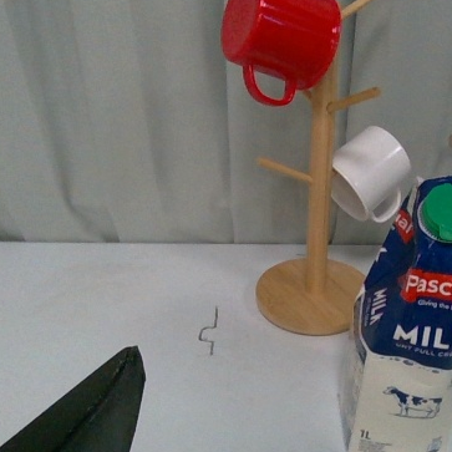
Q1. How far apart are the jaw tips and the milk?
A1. 197 mm

